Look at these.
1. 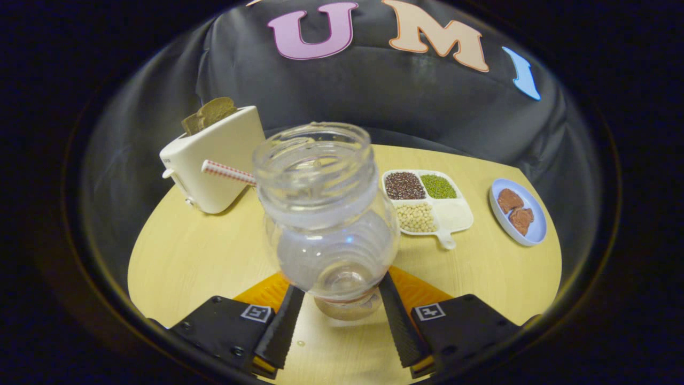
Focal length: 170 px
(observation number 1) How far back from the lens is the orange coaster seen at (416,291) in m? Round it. 0.10 m
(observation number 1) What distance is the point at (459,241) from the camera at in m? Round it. 0.22 m
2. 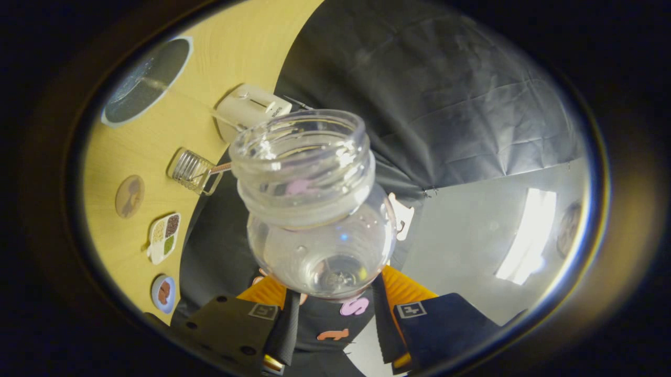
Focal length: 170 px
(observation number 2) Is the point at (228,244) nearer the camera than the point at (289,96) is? yes
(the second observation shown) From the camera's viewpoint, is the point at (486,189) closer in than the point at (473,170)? no
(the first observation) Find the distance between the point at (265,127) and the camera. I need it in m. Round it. 0.63 m
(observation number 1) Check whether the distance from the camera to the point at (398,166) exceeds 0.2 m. yes
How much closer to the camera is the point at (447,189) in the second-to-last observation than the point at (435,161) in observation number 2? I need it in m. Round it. 0.83 m
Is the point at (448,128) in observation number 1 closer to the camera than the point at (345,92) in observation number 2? yes
